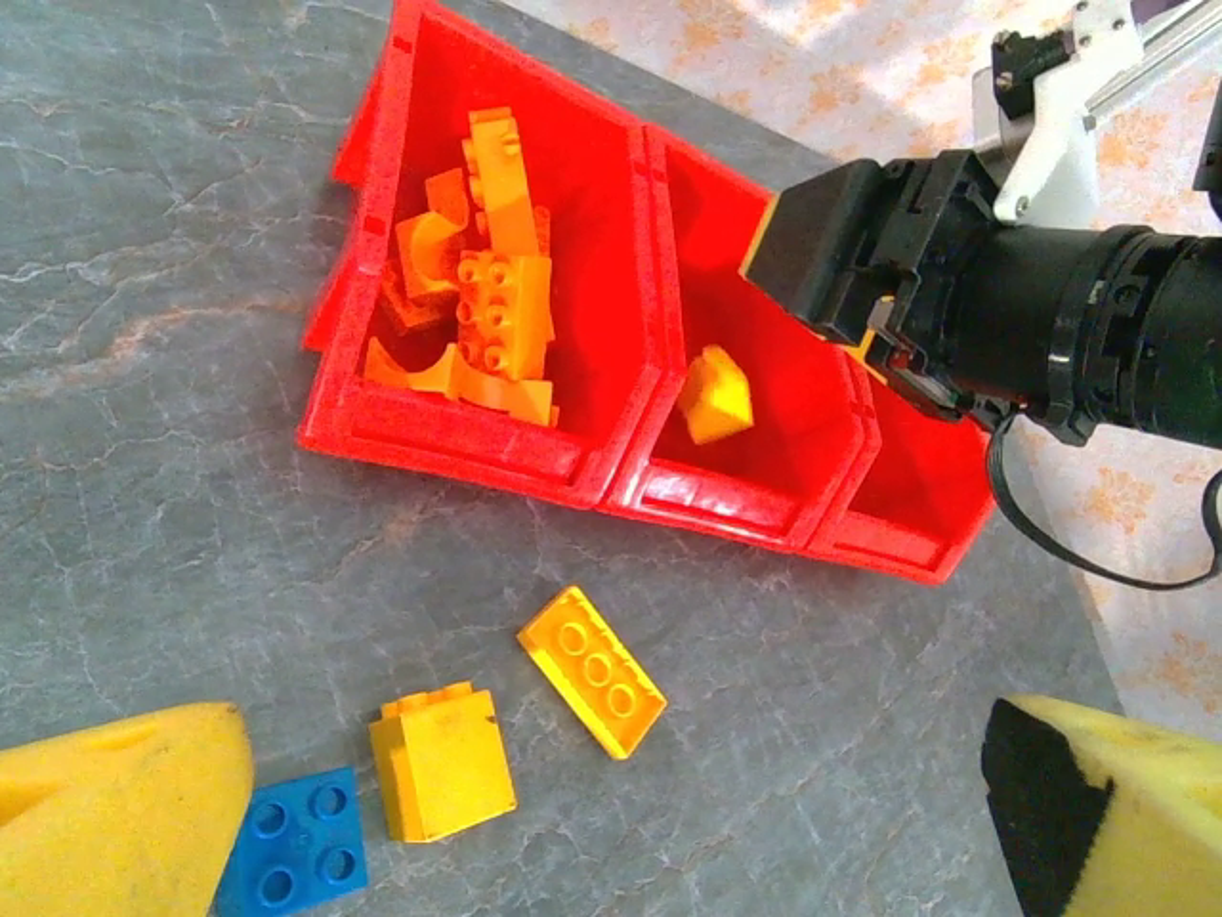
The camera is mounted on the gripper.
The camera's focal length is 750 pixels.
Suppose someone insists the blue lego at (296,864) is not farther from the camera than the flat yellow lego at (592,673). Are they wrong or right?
right

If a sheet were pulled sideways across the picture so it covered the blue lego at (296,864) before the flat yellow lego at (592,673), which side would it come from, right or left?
left

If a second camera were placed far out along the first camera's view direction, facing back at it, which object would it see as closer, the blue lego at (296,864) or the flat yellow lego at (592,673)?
the flat yellow lego

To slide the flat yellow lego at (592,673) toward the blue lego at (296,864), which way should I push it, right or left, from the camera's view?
left

